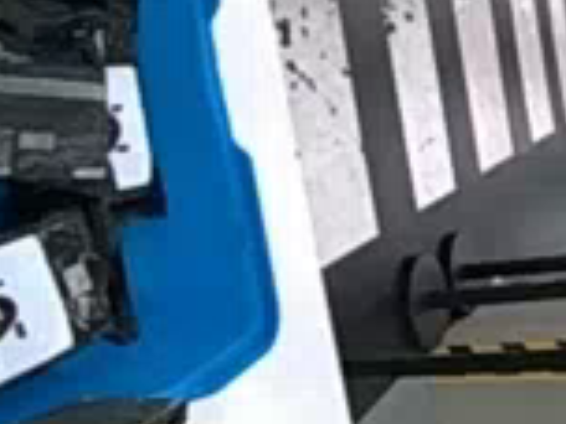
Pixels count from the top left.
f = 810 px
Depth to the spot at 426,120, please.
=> 2.91m.
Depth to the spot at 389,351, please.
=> 2.52m.
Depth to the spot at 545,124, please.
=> 4.41m.
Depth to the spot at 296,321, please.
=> 0.65m.
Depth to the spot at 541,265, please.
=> 2.77m.
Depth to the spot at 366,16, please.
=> 2.57m.
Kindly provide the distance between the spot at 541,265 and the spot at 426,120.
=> Looks like 0.67m.
